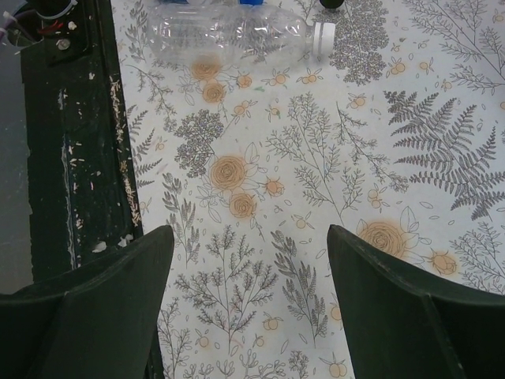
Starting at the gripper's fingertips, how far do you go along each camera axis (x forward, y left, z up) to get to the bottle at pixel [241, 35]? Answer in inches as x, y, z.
(9.5, 0.5, 8.6)
